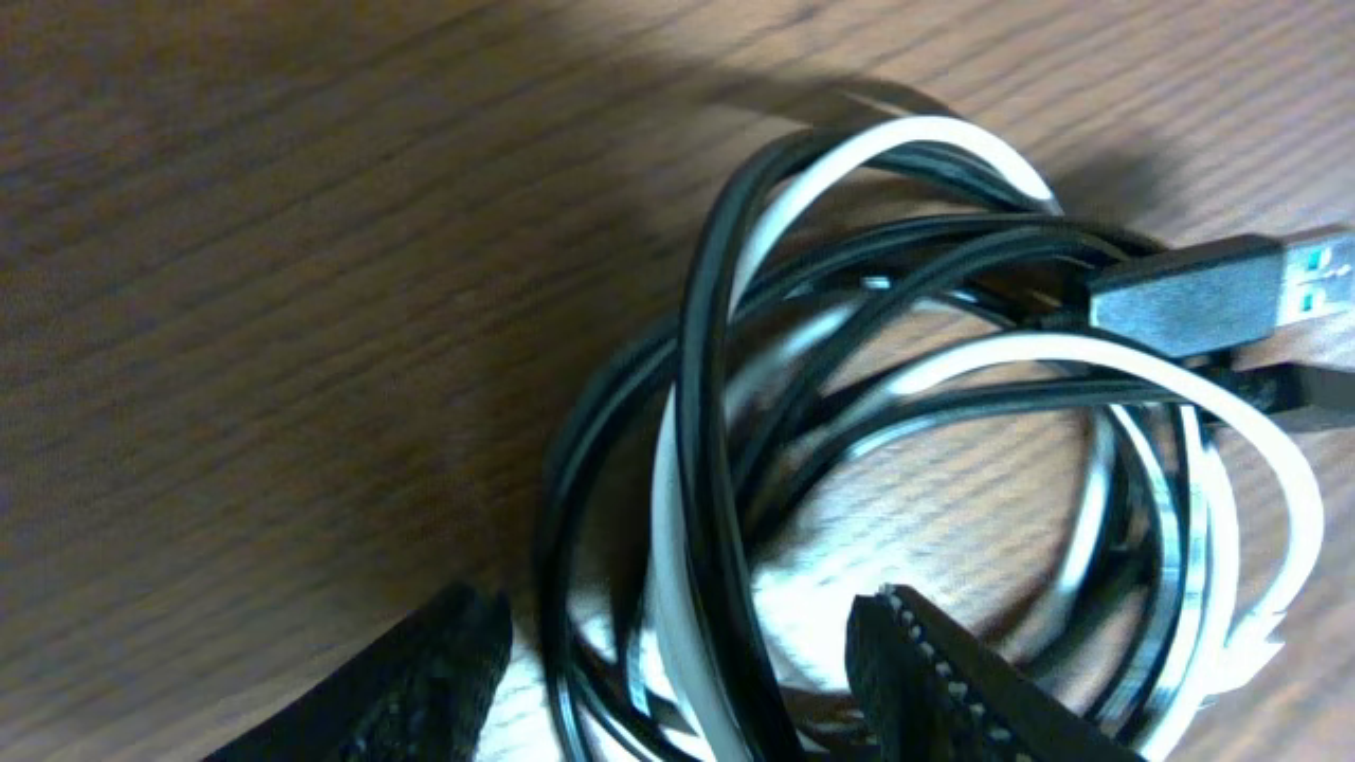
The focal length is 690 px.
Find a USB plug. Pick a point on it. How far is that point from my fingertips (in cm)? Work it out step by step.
Where the fingertips would meet: pixel (675, 625), depth ≈ 9.5 cm
USB plug: pixel (1216, 286), depth ≈ 9.0 cm
Forward = object depth - fingertip depth = 9.0 - 9.5 = -0.5 cm
Right of the fingertips ≈ 7.1 cm
Down from the fingertips ≈ -4.6 cm
Straight-line distance = √(forward² + right² + down²) = √((-0.5)² + 7.1² + (-4.6)²) = 8.5 cm
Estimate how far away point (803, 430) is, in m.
0.099
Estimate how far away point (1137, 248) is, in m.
0.102
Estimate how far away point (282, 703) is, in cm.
9.7
